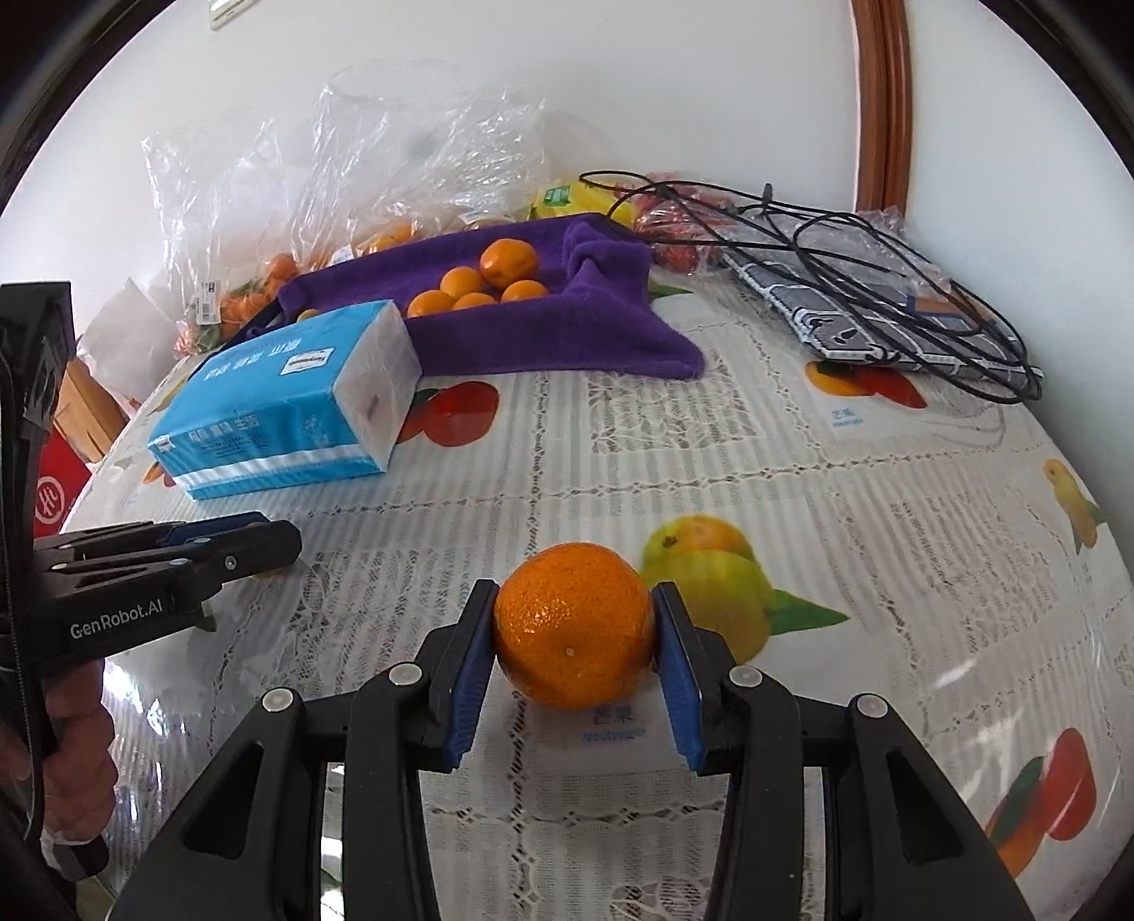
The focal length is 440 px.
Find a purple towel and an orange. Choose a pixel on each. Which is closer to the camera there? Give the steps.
Purple towel: at (596, 321), depth: about 21.6 cm
Orange: at (573, 615), depth: about 9.4 cm
Depths: 9.4 < 21.6
Closer to the camera: orange
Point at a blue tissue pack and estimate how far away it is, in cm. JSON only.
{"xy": [309, 401], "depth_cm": 15.3}
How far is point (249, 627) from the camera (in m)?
0.14
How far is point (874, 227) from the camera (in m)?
0.34
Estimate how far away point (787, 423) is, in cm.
18.5
